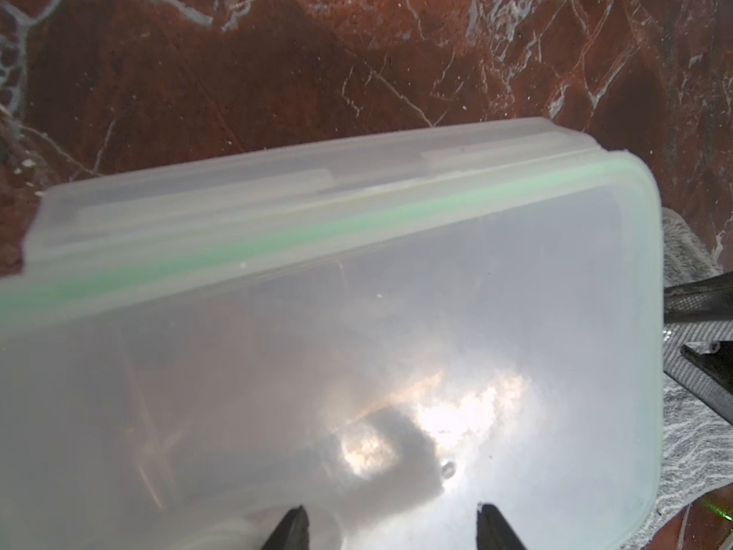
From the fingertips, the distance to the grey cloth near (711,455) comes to 339 mm.
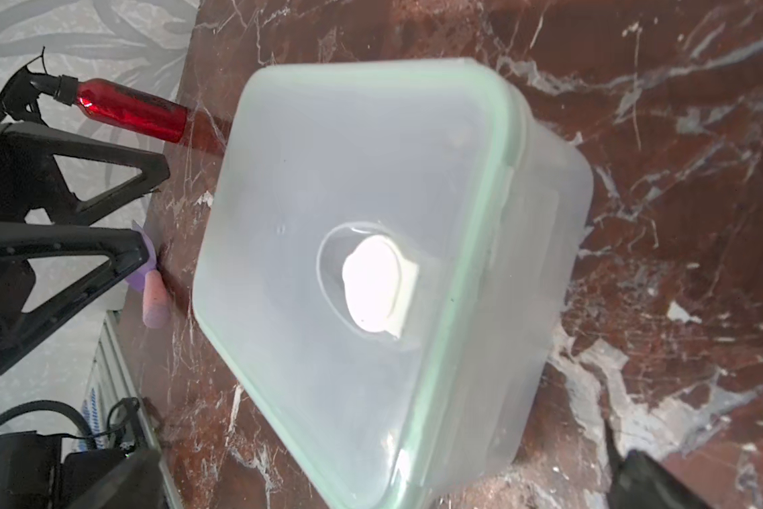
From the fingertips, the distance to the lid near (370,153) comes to 98 mm.
